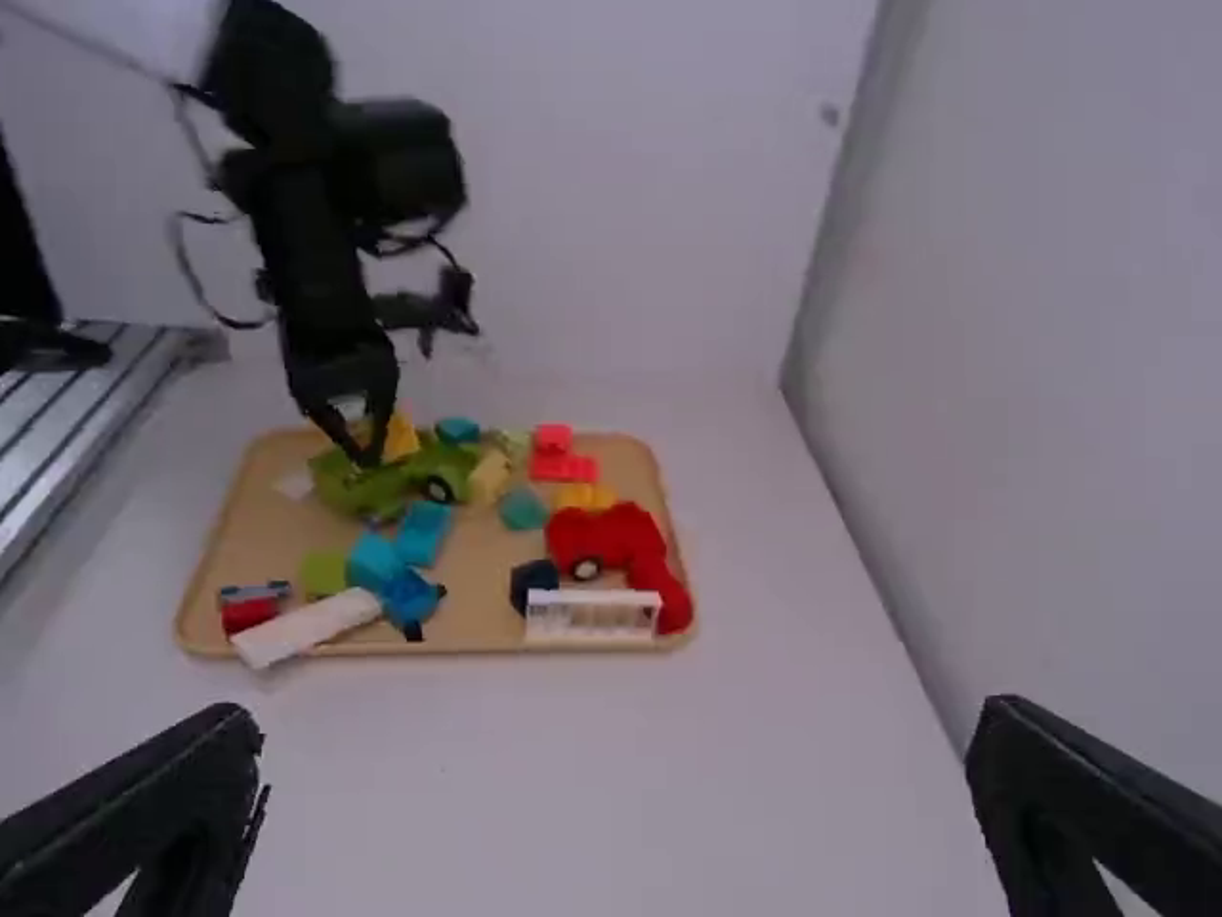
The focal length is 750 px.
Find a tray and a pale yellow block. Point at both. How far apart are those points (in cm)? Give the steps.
Tray: pixel (264, 530), depth ≈ 61.0 cm
Pale yellow block: pixel (489, 476), depth ≈ 65.8 cm
Gap in the image plane ≈ 18.2 cm
Depth gap = 65.8 − 61.0 = 4.8 cm
Total distance = √(gap in the image plane² + depth gap²) = √(18.2² + 4.8²) = 18.8 cm
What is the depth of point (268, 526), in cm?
61.5
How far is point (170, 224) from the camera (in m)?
0.727
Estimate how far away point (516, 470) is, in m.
0.709
